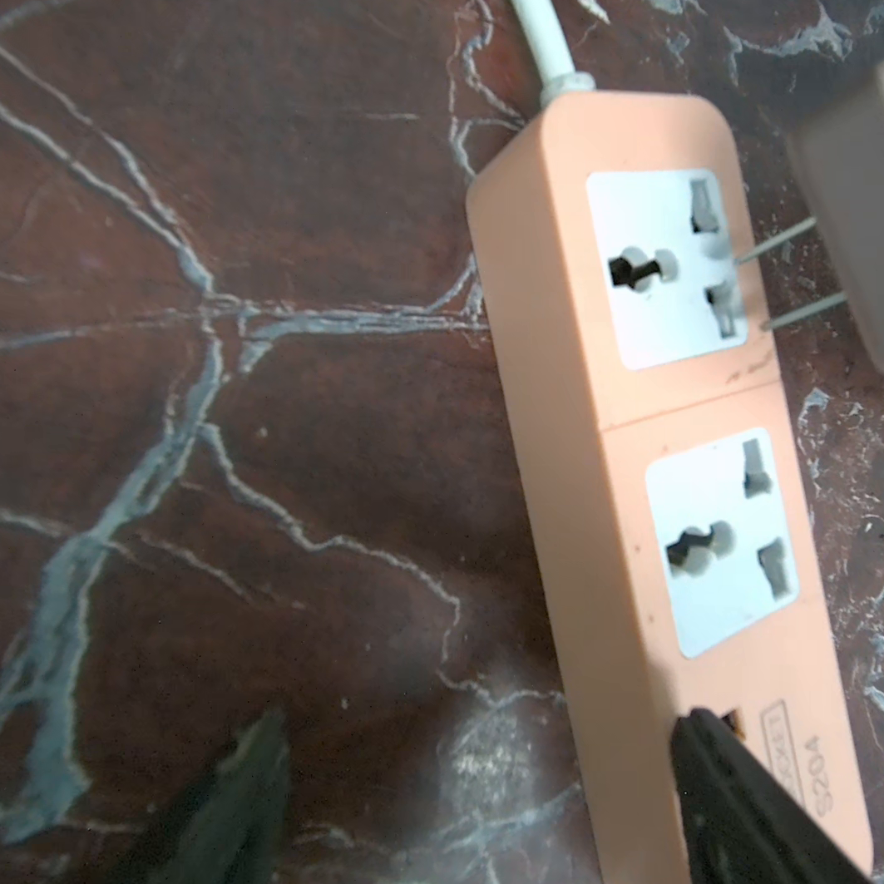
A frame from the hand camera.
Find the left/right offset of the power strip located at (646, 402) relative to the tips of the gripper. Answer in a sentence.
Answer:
Centering the tool tip on the power strip located at (646, 402) calls for a sideways translation of 3.1cm to the right.
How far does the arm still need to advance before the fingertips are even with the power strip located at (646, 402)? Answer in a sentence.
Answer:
Moving straight along its axis, the tool tip reaches the level of the power strip located at (646, 402) after 3.0cm.
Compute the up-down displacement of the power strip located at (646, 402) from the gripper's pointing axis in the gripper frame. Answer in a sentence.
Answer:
To line the gripper up with the power strip located at (646, 402) in its own frame, it must move 4.4cm up.
